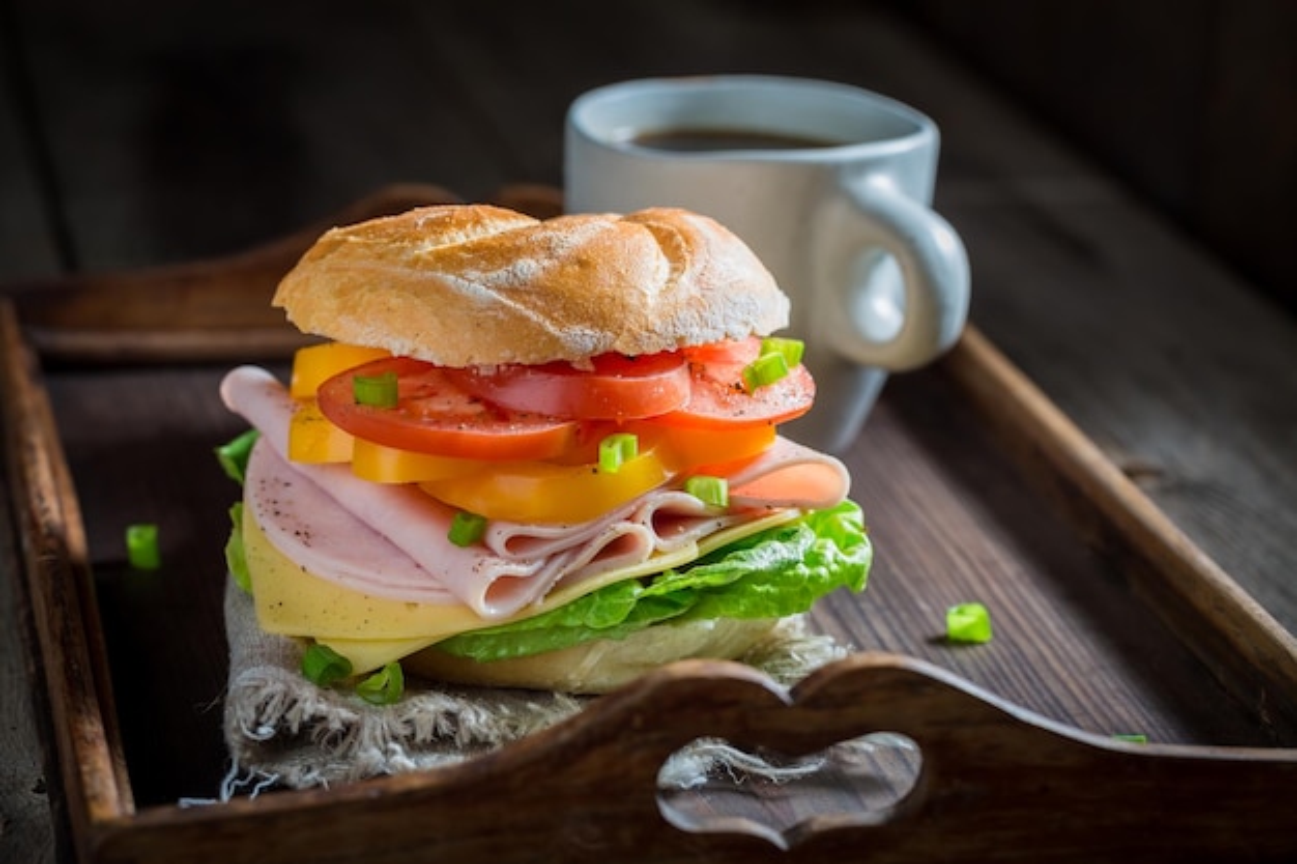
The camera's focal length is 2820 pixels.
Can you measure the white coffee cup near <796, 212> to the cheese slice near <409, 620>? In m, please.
roughly 0.159 meters
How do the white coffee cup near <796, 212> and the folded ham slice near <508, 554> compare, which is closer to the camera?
Closer: the folded ham slice
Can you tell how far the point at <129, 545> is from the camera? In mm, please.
The camera is 618 millimeters from the point at <129, 545>.
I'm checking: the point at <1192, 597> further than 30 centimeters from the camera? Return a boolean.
True
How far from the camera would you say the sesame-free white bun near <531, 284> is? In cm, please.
The sesame-free white bun near <531, 284> sits about 53.9 centimeters away.
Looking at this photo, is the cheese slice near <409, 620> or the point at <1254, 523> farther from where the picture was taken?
The point at <1254, 523> is further away.
